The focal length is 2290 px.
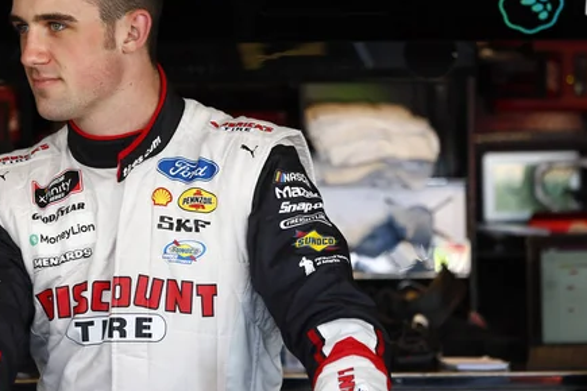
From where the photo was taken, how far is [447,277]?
23.2ft

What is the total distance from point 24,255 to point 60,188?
157 mm

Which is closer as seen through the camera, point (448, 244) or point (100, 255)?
point (100, 255)

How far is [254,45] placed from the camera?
5850 millimetres

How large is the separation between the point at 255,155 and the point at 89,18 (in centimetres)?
38

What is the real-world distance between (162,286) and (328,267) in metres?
0.37

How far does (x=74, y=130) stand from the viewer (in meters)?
4.22

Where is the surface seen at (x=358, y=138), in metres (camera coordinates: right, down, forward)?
(0.23, -0.21, 8.19)

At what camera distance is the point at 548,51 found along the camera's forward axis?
9.13 meters

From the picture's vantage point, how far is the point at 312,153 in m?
8.10

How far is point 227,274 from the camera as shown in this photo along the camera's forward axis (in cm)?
395

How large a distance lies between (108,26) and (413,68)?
2.28 meters

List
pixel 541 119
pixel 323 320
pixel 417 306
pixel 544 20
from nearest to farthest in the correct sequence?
pixel 323 320, pixel 544 20, pixel 417 306, pixel 541 119

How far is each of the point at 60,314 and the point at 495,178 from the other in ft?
18.9

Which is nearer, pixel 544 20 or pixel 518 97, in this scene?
pixel 544 20

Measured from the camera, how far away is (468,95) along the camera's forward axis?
8.57 metres

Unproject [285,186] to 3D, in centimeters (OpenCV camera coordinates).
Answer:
(-1, -2, 395)

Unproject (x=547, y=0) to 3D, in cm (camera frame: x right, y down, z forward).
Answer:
(62, -47, 556)

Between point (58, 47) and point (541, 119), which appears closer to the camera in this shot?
point (58, 47)

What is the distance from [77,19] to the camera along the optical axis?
396cm

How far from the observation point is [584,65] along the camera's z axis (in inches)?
366

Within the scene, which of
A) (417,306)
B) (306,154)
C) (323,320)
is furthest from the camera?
(417,306)

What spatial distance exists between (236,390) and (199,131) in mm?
508
